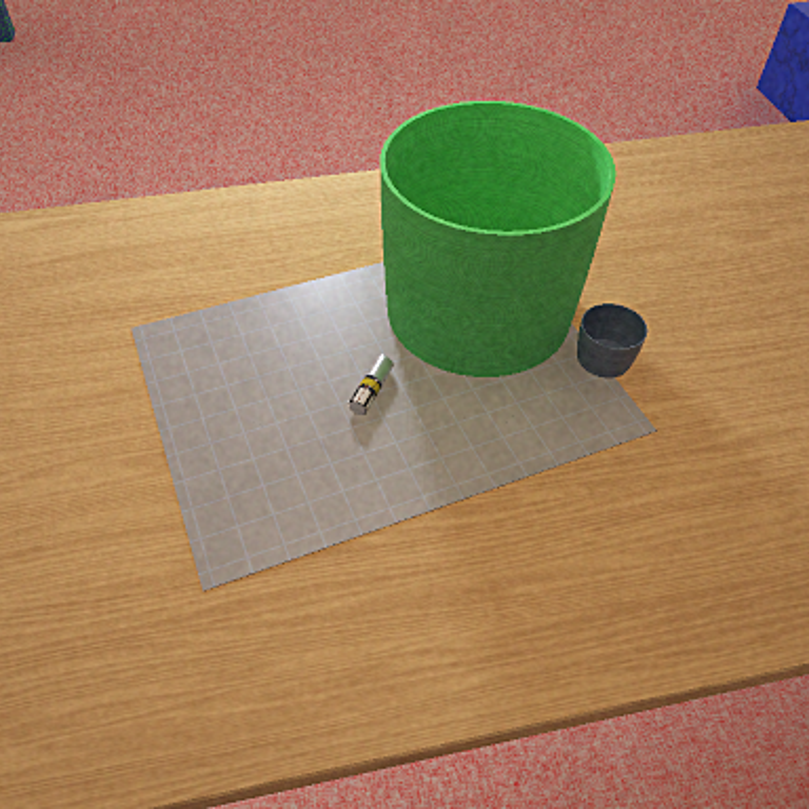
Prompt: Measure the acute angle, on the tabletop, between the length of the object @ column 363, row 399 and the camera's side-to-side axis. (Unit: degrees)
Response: 67

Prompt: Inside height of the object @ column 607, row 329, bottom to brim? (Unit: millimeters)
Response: 48

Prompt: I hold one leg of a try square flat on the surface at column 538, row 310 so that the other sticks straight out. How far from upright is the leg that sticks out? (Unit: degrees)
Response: 87

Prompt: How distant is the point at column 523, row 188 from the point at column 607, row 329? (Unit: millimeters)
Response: 188

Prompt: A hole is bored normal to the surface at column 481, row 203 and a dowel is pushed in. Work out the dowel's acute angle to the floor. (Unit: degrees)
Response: 3

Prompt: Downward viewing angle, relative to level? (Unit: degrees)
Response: 50

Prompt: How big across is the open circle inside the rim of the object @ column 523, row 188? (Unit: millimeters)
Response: 217

